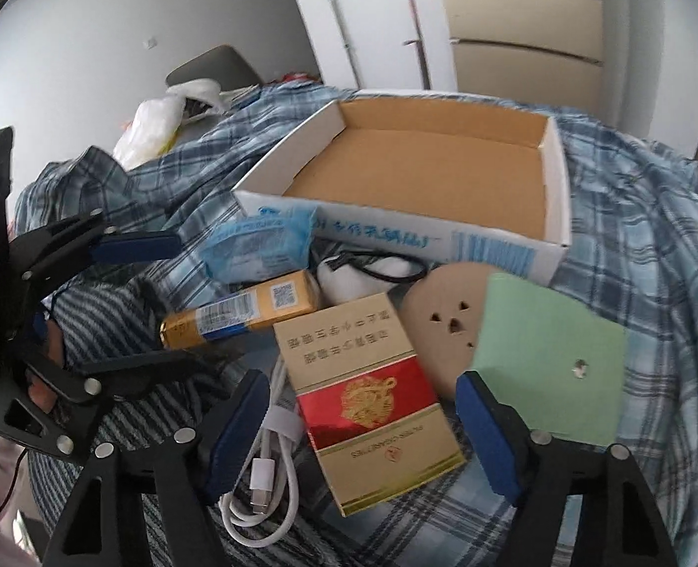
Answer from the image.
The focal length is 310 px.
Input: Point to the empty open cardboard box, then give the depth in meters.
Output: 435,171, 0.25 m
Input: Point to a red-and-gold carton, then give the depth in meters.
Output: 365,409, 0.11 m
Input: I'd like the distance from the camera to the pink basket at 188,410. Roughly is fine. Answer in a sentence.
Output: I can't find the pink basket in this picture.
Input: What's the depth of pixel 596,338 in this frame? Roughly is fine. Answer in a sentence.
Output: The camera is 0.12 m from pixel 596,338.
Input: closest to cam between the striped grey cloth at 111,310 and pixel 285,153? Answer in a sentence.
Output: The striped grey cloth at 111,310 is closest.
